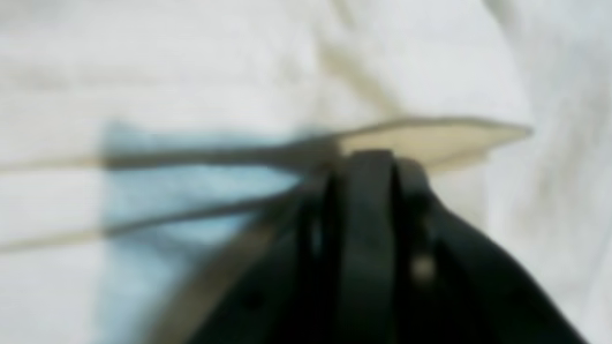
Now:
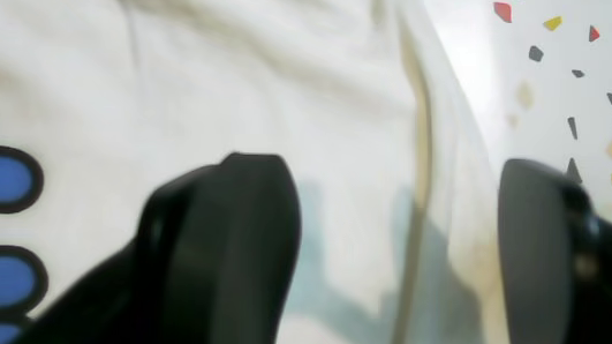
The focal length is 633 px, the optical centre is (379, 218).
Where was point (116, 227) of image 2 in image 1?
out of view
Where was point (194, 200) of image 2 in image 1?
on the gripper
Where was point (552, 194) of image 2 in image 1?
on the gripper
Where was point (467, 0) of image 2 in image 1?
out of view
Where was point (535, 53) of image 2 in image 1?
out of view
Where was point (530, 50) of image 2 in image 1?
out of view
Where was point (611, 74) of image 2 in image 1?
out of view
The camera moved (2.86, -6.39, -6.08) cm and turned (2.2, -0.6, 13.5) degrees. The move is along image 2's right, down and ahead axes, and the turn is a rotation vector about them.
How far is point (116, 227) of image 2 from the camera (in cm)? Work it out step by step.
Same point in image 1: out of view, so can't triangulate
Estimated depth ≈ 18.7 cm
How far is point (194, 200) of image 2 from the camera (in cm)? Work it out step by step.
Same point in image 1: it moves with the camera, so can't triangulate
Estimated depth ≈ 8.8 cm
